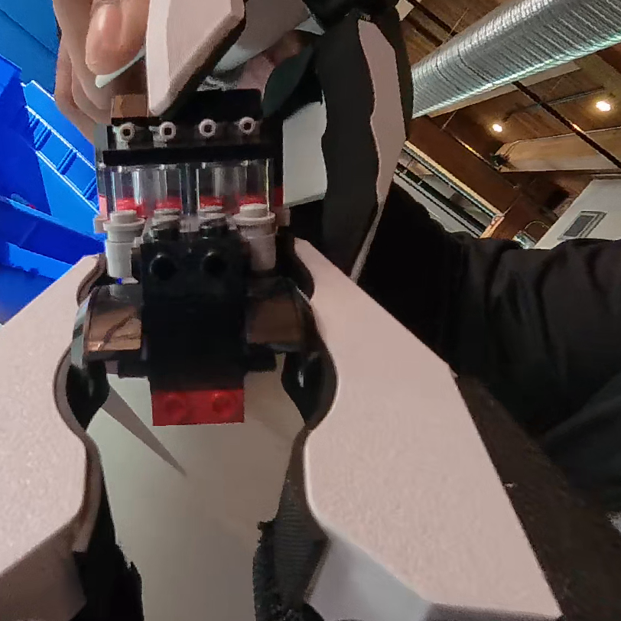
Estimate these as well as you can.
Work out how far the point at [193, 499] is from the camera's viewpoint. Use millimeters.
About 331 millimeters.
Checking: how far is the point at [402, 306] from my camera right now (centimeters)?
It's 41.2 centimeters away.
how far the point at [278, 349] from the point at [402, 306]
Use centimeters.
Just about 31.8 centimeters.
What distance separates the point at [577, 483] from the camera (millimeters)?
About 369 millimeters.
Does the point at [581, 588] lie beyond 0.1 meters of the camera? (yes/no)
no
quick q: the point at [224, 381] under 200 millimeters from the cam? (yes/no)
yes
